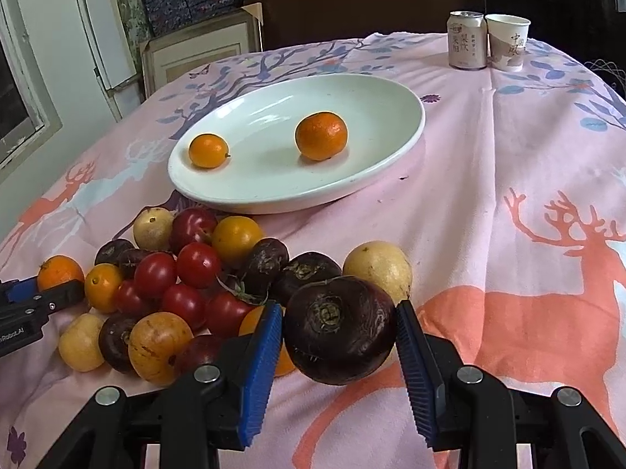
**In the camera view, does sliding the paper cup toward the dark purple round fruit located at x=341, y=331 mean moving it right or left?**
Left.

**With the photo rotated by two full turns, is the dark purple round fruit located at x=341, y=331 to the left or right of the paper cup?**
Left.

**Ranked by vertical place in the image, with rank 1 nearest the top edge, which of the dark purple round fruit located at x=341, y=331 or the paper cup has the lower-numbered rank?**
The paper cup.

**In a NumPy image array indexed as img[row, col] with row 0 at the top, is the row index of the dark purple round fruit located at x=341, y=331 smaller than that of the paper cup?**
No.

